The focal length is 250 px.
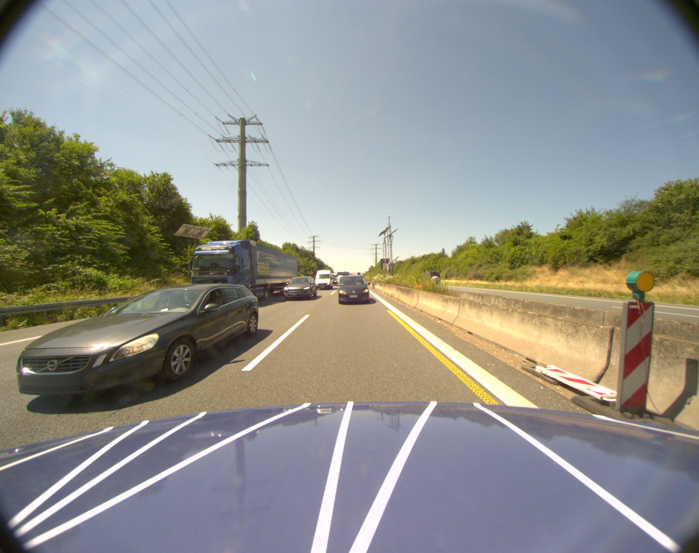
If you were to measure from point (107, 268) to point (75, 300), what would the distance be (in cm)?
720

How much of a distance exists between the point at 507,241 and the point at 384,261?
120 ft

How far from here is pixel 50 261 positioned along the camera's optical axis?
1341cm

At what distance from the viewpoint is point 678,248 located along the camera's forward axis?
19.4 m

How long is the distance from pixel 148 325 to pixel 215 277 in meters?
9.92

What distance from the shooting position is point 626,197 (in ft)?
87.1

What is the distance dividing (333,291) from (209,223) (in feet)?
77.2

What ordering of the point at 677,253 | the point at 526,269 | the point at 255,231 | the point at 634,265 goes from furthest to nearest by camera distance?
the point at 255,231, the point at 526,269, the point at 634,265, the point at 677,253

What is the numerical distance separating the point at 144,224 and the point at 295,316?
805 inches

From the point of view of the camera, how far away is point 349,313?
11004 millimetres

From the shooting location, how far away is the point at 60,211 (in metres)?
16.6

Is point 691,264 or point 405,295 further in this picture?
point 691,264

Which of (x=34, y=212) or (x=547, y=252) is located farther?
(x=547, y=252)

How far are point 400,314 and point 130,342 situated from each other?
8690mm

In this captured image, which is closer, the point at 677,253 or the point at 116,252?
the point at 116,252

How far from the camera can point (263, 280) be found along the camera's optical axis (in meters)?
17.5

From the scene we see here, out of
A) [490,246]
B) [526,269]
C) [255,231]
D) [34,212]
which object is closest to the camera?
[34,212]

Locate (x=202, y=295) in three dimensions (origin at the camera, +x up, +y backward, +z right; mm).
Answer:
(-338, -5048, -3061)

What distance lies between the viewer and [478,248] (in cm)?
6324

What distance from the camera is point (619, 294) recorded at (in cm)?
1914

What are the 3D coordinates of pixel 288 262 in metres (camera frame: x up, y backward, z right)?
(1.71, -25.00, -6.32)

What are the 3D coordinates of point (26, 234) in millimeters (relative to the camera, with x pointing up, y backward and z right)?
(2377, -13106, -17320)

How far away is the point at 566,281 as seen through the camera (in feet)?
93.9
